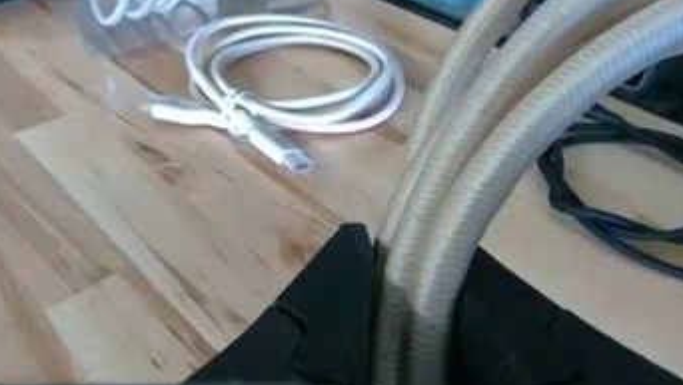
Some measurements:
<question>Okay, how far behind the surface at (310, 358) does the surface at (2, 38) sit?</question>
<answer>43.1 centimetres</answer>
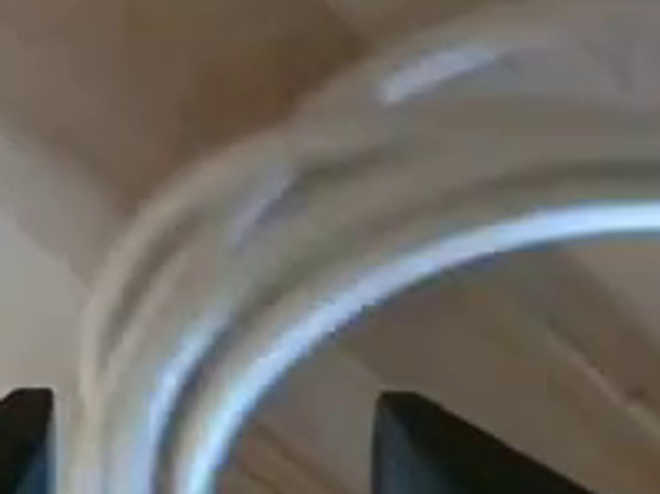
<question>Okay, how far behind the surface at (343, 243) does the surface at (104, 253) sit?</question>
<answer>3.0 centimetres</answer>
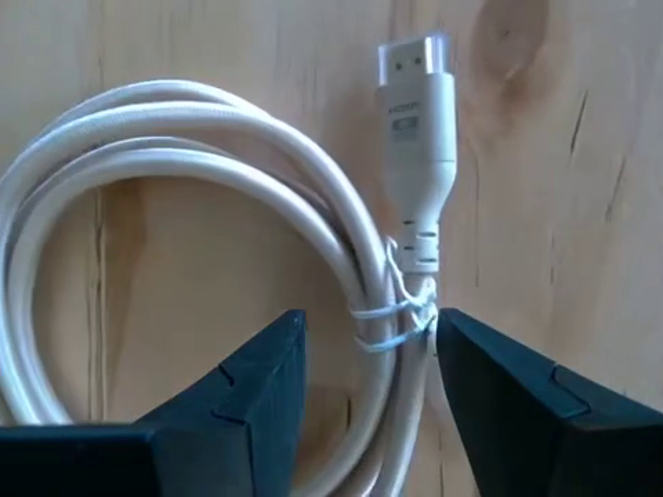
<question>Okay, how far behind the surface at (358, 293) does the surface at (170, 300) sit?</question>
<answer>2.5 centimetres</answer>
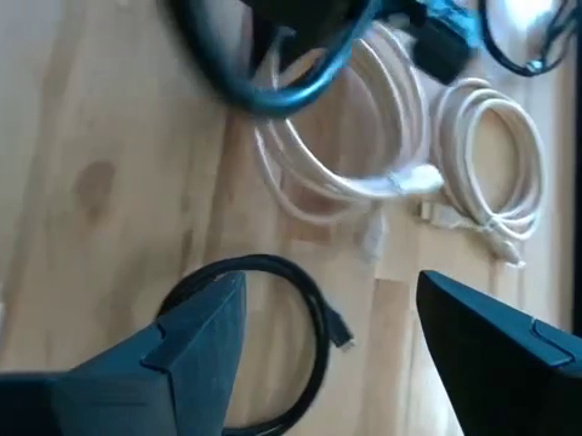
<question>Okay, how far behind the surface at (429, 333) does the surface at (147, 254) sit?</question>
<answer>12.9 centimetres</answer>
